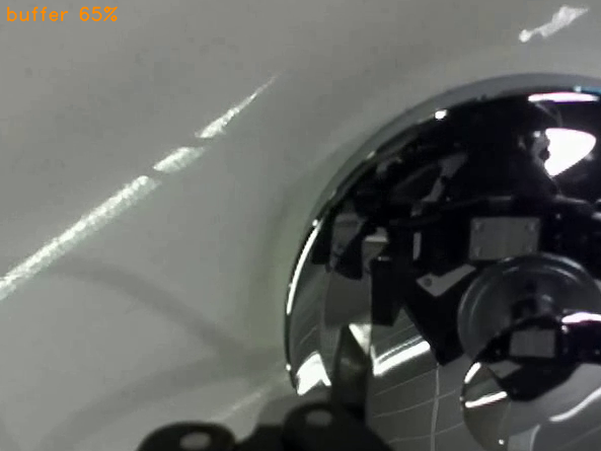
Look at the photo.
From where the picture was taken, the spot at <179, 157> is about 7.5 inches away.
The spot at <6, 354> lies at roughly 8.6 inches from the camera.
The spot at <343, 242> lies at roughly 7.2 inches from the camera.
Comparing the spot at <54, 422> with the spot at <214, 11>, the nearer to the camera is the spot at <214, 11>.
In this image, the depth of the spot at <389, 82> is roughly 7.0 inches.
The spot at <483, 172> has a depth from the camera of 6.7 inches.
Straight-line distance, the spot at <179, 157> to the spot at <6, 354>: 3.1 inches.
